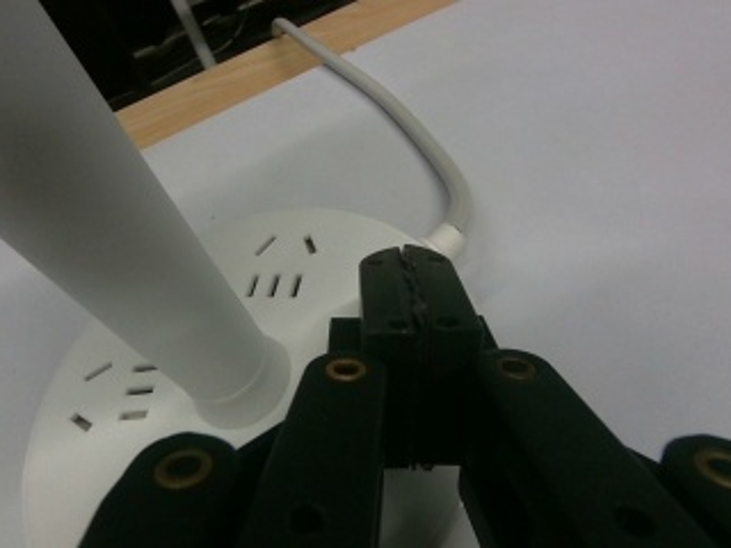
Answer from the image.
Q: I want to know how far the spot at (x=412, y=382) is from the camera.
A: 76 millimetres.
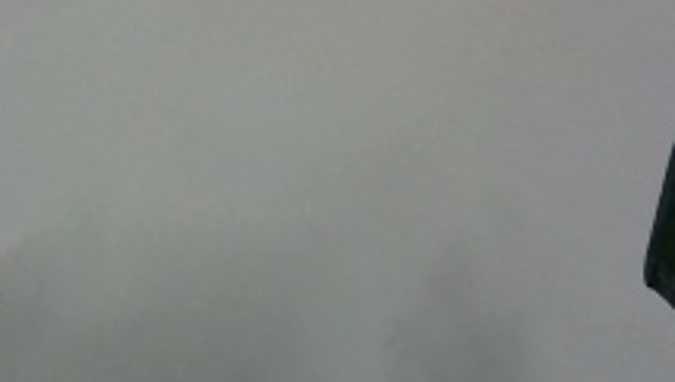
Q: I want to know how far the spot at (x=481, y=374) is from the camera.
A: 155 millimetres.
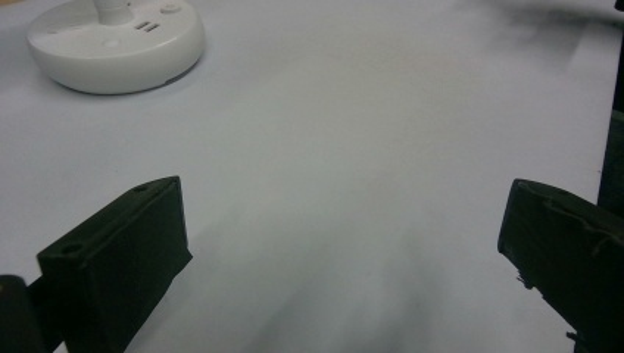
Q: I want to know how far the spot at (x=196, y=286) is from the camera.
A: 137 millimetres.
